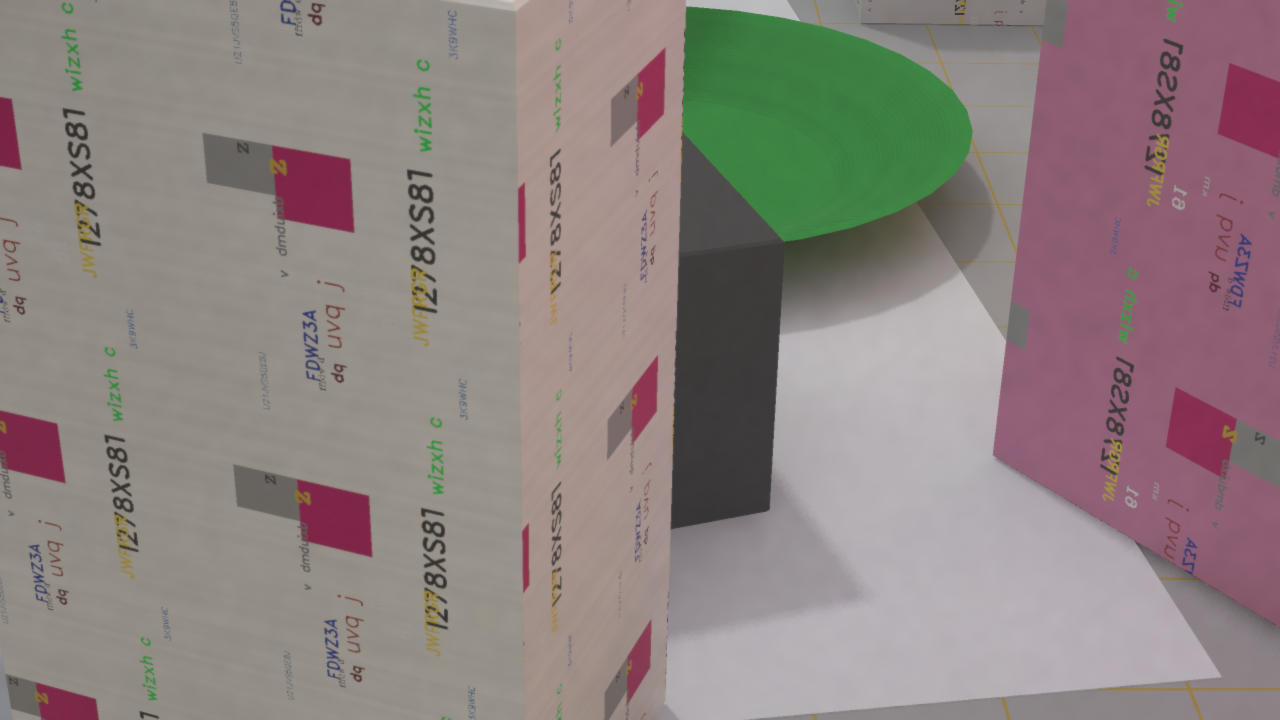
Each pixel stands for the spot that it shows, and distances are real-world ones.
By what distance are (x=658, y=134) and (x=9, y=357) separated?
106 millimetres

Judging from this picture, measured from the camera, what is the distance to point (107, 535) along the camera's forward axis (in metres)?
0.330

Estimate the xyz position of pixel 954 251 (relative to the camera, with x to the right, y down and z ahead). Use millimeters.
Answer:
(85, -29, 562)

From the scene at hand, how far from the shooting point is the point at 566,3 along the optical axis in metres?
0.277

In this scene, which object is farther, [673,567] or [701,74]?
[701,74]

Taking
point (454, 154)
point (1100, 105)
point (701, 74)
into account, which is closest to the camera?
point (454, 154)

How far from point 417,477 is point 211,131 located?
57 millimetres

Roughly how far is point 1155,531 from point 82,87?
24.7cm

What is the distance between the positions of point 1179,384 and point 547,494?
0.166 metres

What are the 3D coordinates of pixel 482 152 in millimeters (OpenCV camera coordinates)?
(-21, -27, 272)

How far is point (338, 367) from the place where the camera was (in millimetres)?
298

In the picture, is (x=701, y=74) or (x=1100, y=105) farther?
(x=701, y=74)

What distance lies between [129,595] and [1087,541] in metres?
0.207

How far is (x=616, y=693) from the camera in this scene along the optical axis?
1.181 feet

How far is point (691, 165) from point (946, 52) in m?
0.268

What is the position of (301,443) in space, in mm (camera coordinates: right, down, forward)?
(-50, 12, 307)

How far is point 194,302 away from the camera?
0.990 feet

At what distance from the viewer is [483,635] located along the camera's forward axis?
12.26 inches

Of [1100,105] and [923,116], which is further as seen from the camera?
[923,116]

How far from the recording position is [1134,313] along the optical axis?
1.385ft

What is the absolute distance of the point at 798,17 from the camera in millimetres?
720

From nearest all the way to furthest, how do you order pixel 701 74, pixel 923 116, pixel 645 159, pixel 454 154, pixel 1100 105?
pixel 454 154
pixel 645 159
pixel 1100 105
pixel 923 116
pixel 701 74

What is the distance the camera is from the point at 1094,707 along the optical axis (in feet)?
1.291
